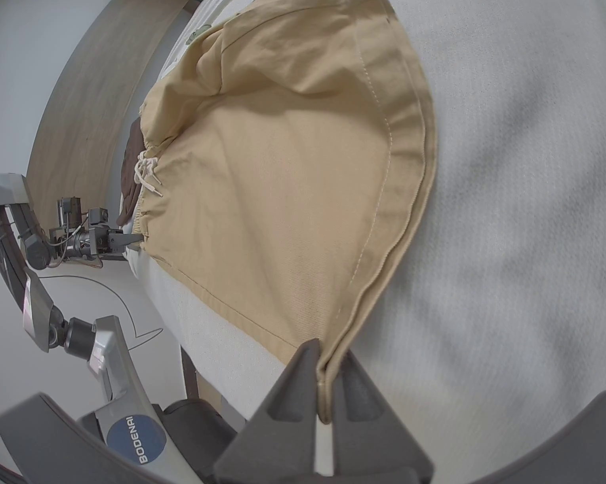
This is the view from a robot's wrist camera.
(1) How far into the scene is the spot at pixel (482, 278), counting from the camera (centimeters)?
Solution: about 6.5 cm
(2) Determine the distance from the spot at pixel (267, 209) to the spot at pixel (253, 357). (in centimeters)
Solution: about 12.0 cm
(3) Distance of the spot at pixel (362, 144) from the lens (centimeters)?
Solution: about 9.7 cm
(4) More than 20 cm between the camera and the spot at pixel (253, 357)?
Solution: no
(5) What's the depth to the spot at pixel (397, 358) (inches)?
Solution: about 3.4 in
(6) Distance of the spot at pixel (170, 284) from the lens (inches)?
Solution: about 11.1 in
